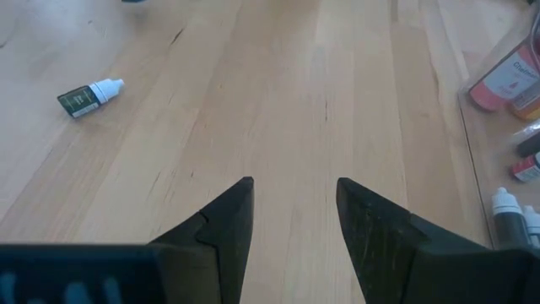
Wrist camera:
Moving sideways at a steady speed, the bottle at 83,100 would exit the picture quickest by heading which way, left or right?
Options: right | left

left

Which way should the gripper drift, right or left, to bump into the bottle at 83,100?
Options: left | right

left

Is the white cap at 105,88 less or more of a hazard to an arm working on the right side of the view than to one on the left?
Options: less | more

less

